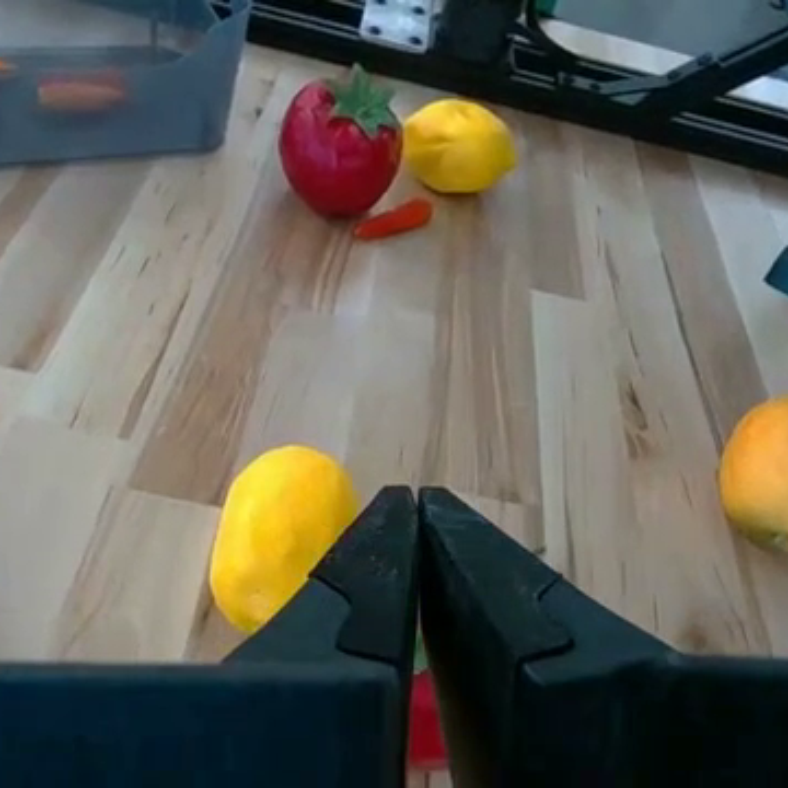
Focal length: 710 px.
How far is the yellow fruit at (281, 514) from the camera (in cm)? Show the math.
Real size ≈ 6.1 cm
Endpoints: (213, 602), (328, 456)
Size in the image = sqrt((328 - 213)^2 + (602 - 456)^2) = 186 px
Depth = focal length * real size / size in the image = 710 * 6.1 / 186 = 23.3 cm
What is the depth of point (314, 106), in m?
0.363
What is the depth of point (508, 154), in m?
0.416
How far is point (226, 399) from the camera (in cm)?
30.9
